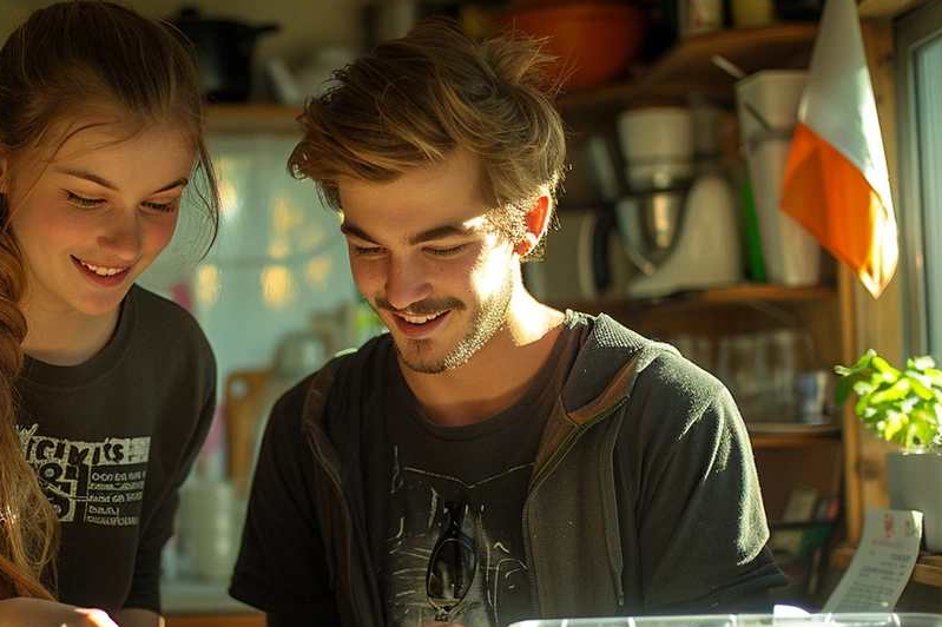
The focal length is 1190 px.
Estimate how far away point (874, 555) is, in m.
1.508
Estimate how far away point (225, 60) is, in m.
2.930
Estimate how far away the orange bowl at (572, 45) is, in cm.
277.3
